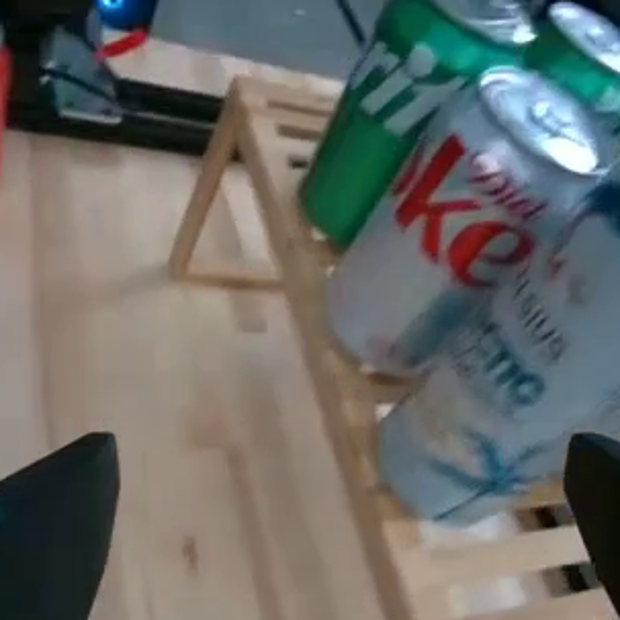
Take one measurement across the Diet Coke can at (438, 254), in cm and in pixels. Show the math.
Actual size ≈ 12.7 cm
Edges: (361, 361), (559, 91)
Size in the image = √((559 − 361)² + (361 − 91)²) = 335 px
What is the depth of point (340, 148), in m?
0.303
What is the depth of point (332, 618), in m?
0.396
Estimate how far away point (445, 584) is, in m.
0.245
